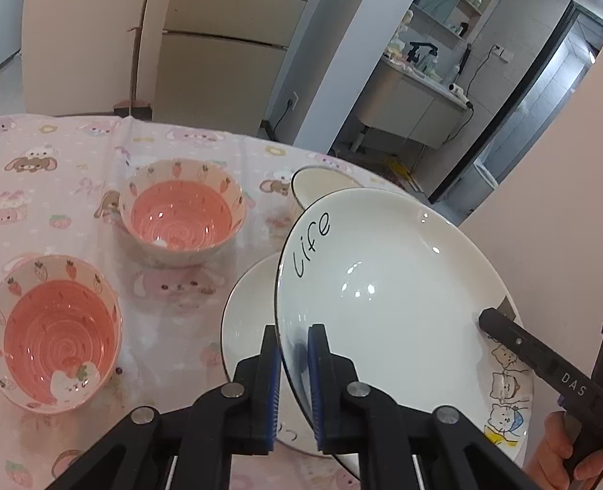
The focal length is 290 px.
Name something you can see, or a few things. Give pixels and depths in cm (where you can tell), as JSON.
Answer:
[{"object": "white ribbed bowl", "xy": [321, 182], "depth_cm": 34.8}, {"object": "pale wall", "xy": [578, 177]}]

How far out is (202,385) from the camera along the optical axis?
0.200m

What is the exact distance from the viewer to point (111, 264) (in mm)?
222

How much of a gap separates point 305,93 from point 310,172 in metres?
1.193

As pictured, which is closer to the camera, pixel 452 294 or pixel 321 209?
pixel 321 209

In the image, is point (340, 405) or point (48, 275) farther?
point (48, 275)

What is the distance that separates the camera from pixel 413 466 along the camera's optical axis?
0.149 ft

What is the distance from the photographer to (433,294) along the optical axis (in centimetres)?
19.5

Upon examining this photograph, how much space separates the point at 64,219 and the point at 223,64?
3.141ft

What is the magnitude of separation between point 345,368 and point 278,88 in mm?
1770

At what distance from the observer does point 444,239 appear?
0.667 ft

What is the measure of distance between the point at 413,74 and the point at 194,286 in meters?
1.490

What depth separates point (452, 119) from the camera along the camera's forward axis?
5.117 feet

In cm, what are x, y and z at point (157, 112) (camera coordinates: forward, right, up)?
(100.1, -57.9, 54.7)

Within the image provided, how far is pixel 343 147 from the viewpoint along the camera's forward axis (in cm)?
197.7

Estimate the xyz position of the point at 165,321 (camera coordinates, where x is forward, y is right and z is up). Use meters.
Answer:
(0.219, -0.113, -0.063)

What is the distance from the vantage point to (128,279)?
0.223 meters

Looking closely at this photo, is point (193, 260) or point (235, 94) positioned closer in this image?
point (193, 260)
